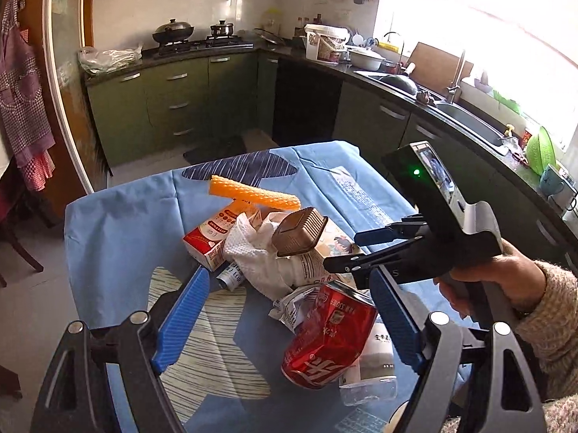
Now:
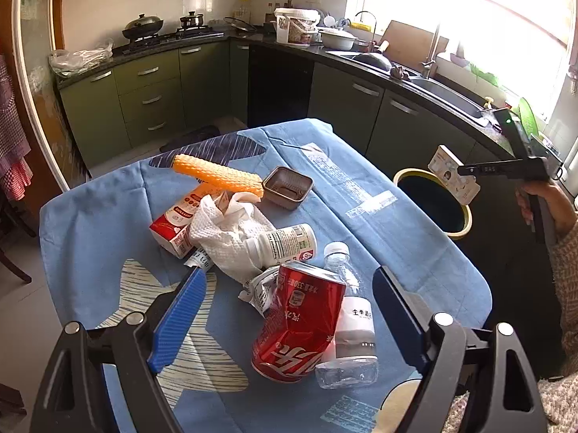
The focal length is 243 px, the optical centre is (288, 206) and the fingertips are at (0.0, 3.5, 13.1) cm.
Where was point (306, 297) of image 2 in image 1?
[345, 317]
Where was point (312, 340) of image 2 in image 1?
[342, 355]
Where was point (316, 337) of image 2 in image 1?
[347, 353]
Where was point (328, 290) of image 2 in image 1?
[363, 312]
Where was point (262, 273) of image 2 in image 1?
[293, 292]
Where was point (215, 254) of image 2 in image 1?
[248, 271]
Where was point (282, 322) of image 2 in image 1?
[319, 337]
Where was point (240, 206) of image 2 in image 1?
[273, 225]
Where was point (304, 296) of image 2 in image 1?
[344, 316]
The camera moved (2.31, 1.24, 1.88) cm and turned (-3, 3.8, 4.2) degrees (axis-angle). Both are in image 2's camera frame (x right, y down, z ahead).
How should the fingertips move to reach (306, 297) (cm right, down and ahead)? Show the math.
Match in image 1: (345, 317)
Lens distortion: too large to triangulate
Estimated depth ≈ 18.3 cm
Right of the camera ≈ 1.4 cm
Down from the camera ≈ 7.2 cm
From the fingertips = (right, down, depth) − fingertips = (1.4, 7.2, 18.3) − (0.0, 3.5, 13.1) = (1.4, 3.7, 5.2) cm
If I closed now, would that point be between the fingertips? no
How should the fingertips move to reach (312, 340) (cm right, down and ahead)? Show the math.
Match in image 1: (342, 355)
Lens distortion: too large to triangulate
Estimated depth ≈ 17.9 cm
Right of the camera ≈ 2.0 cm
Down from the camera ≈ 11.2 cm
From the fingertips = (right, down, depth) − fingertips = (2.0, 11.2, 17.9) − (0.0, 3.5, 13.1) = (2.0, 7.7, 4.8) cm
If I closed now, would that point be between the fingertips? no
